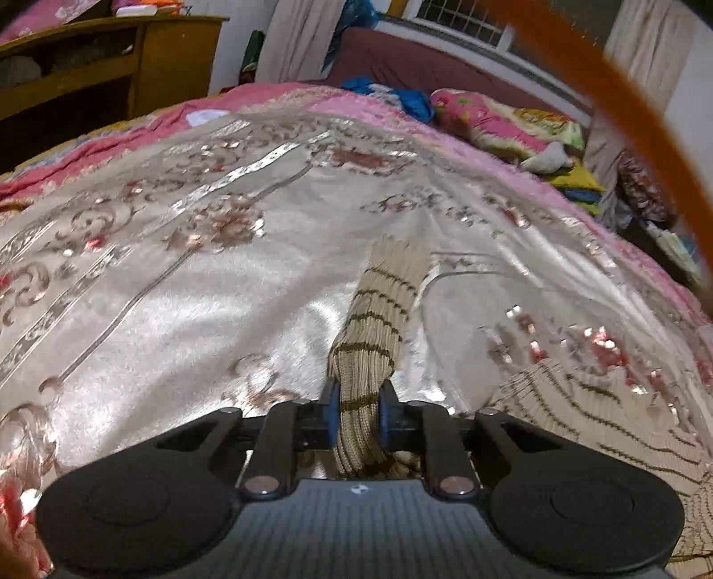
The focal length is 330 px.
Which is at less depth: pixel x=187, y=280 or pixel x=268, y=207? pixel x=187, y=280
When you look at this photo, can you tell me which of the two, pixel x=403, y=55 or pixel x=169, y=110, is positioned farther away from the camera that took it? pixel x=403, y=55
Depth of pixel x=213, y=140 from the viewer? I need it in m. 0.395
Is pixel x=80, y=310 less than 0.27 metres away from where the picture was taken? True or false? true
